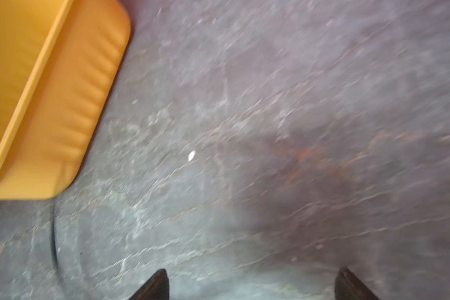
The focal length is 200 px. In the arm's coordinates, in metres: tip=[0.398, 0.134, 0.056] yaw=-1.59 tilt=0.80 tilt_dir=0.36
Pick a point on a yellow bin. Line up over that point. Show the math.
Yellow bin: at (44, 54)
Spot straight below the gripper: (272, 264)
Gap right in the image ≈ -0.167 m
Gap up in the image ≈ 0.149 m
Image right, in the arm's axes = (cos(yaw), sin(yaw)) = (cos(-1.59), sin(-1.59)) = (-0.019, -1.000)
Image up, in the arm's axes = (-sin(yaw), cos(yaw)) = (1.000, -0.019)
Move = gap right · image right + gap up · image up = -0.167 · (-0.019, -1.000) + 0.149 · (1.000, -0.019) = (0.152, 0.164) m
Target = tip + move = (0.398, 0.134) + (0.152, 0.164) = (0.550, 0.298) m
Distance to move = √(0.152² + 0.164²) = 0.224 m
Lined up to begin with (within 0.02 m)? 0.224 ≥ 0.02, so no
